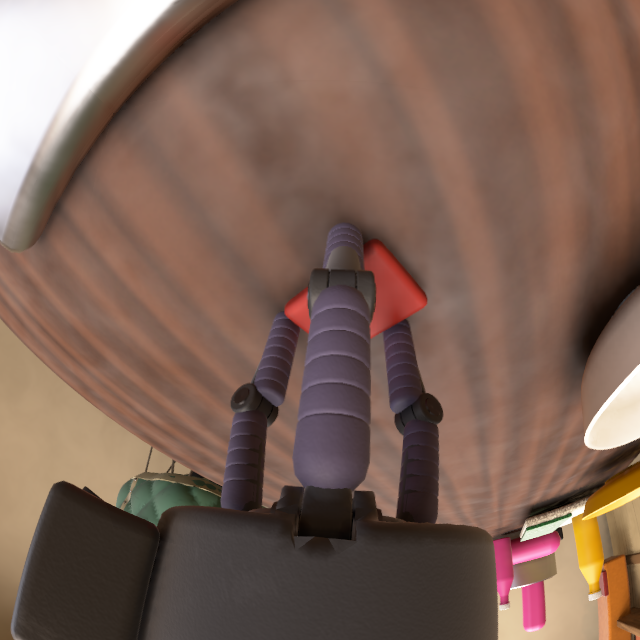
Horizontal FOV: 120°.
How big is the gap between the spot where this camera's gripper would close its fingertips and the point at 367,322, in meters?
0.066

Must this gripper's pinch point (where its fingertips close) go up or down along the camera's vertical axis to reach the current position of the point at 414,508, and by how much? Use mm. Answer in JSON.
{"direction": "down", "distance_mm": 61}

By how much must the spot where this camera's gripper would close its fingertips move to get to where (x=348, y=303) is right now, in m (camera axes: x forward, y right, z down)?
(-0.067, -0.003, -0.001)

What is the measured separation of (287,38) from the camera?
7.0cm

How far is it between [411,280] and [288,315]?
5.7 cm

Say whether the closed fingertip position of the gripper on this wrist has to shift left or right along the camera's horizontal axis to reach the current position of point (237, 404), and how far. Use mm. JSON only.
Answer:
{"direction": "left", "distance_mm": 42}

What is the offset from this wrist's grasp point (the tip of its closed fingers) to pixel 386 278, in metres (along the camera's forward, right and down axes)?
(-0.012, 0.017, -0.014)

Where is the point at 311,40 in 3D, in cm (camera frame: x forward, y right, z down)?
(7.1, -0.3, -9.2)

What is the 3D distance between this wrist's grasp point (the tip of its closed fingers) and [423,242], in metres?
0.046

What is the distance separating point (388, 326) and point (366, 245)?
4.1 cm

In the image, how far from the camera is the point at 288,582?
29 millimetres

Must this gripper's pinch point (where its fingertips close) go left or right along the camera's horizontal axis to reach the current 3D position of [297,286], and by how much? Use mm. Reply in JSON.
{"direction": "left", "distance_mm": 20}

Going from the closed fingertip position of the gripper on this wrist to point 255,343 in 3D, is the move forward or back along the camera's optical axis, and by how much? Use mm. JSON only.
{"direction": "forward", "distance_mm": 36}

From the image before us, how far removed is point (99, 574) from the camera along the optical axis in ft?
0.089

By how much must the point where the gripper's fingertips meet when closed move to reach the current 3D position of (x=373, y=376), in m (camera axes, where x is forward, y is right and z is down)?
(0.046, 0.022, 0.036)

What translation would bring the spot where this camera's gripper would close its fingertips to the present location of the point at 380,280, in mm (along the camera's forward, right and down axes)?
(-11, 15, -13)

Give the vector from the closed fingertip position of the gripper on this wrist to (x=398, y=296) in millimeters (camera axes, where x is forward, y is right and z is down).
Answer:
(-7, 23, -7)

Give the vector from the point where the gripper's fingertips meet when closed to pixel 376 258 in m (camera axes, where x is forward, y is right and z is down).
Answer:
(-0.018, 0.012, -0.021)

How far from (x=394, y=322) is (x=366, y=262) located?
3.4cm

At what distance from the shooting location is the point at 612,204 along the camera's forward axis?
3.46 inches
